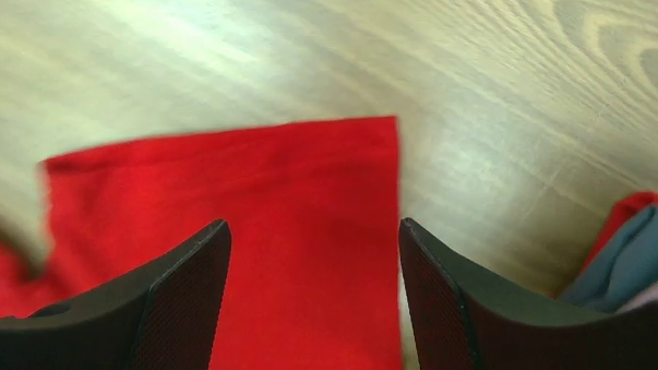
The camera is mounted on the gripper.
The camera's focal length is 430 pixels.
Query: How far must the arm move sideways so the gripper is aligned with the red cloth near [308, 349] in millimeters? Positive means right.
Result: -5
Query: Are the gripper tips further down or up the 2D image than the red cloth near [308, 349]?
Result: up
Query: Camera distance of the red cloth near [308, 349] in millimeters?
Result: 214
